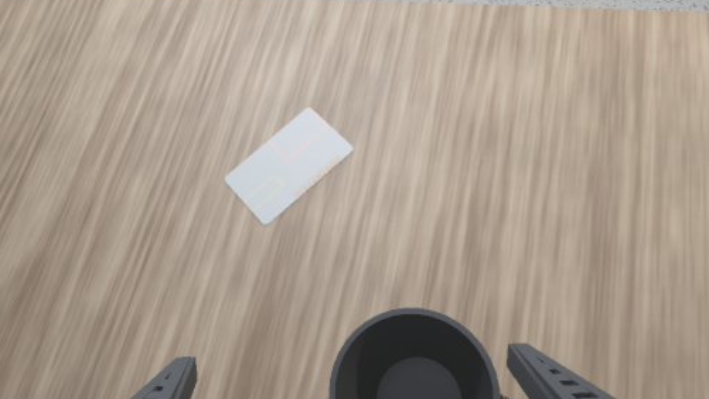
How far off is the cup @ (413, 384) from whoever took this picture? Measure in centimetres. 31.6 centimetres
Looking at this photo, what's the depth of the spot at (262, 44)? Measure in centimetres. 44.5 centimetres
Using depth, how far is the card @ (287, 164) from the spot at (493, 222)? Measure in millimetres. 152 millimetres
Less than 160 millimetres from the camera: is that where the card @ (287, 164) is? no
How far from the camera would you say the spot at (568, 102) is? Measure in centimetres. 37.9 centimetres
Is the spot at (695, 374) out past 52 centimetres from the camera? no
